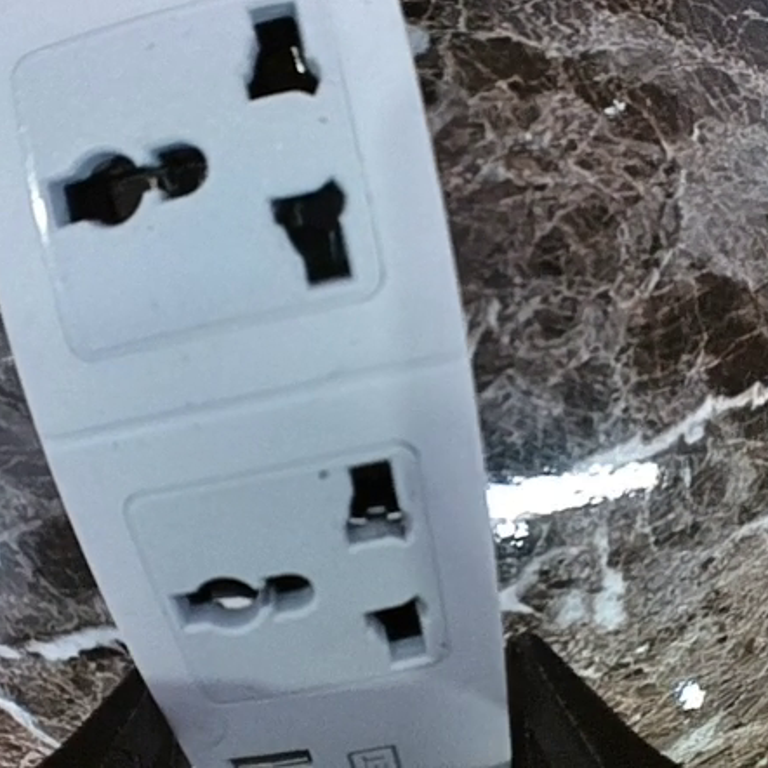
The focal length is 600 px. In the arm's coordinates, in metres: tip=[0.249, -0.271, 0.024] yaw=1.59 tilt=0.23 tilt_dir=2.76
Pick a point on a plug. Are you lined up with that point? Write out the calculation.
Plug: at (200, 155)
Spot straight below the gripper: (356, 668)
Error right in the image: about -0.015 m
Error up in the image: about 0.080 m
Image right, in the arm's axes = (cos(yaw), sin(yaw)) = (cos(1.59), sin(1.59)) = (-0.019, 1.000)
Image up, in the arm's axes = (-sin(yaw), cos(yaw)) = (-1.000, -0.019)
Move = error right * image right + error up * image up = -0.015 * (-0.019, 1.000) + 0.080 * (-1.000, -0.019) = (-0.080, -0.017) m
Goal = tip + move = (0.249, -0.271) + (-0.080, -0.017) = (0.169, -0.288) m
Distance to move = sqrt((-0.080)^2 + (-0.017)^2) = 0.082 m
Lined up (within 0.02 m)? 0.082 >= 0.02, so no
